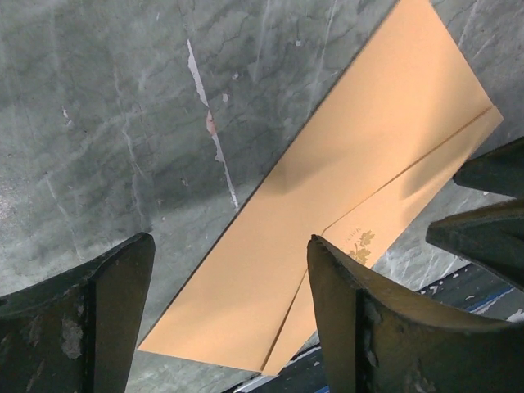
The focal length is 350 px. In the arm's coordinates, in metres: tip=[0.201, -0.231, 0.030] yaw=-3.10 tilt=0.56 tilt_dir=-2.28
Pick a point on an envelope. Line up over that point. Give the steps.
Envelope: pixel (407, 115)
Going straight down, the gripper lands at: (213, 215)
Error right in the image ~ 0.104 m
Error up in the image ~ 0.040 m
Image right, in the arm's axes = (cos(yaw), sin(yaw)) = (cos(-3.10), sin(-3.10)) = (-0.999, -0.042)
Image up, in the arm's axes = (-sin(yaw), cos(yaw)) = (0.042, -0.999)
Move = error right * image right + error up * image up = 0.104 * (-0.999, -0.042) + 0.040 * (0.042, -0.999) = (-0.102, -0.044) m
Target = tip + move = (0.201, -0.231) + (-0.102, -0.044) = (0.099, -0.275) m
Distance to move = sqrt((-0.102)**2 + (-0.044)**2) = 0.111 m
Lined up before the move (within 0.02 m)? 0.111 >= 0.02, so no
